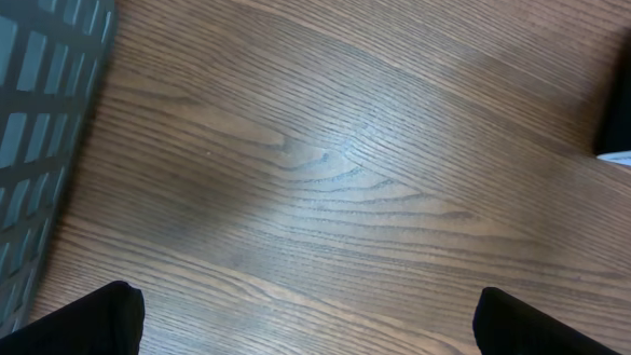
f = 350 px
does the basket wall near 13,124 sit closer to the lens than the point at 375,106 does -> yes
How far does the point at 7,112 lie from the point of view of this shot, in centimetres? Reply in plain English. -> The estimated depth of the point at 7,112 from the camera is 14.1 cm.
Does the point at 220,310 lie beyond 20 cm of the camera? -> yes
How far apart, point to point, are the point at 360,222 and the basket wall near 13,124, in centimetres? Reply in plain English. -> A straight line from the point at 360,222 to the basket wall near 13,124 would be 24.6 cm long.
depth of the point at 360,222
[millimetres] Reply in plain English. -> Looking through the camera, the point at 360,222 is about 312 mm away.
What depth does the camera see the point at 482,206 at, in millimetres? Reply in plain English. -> The camera sees the point at 482,206 at a depth of 330 mm.
